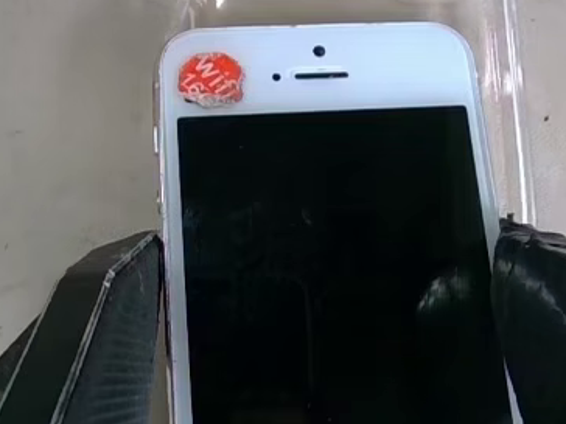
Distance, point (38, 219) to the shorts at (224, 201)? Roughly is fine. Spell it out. not in the image
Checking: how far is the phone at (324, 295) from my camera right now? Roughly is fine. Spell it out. ten centimetres
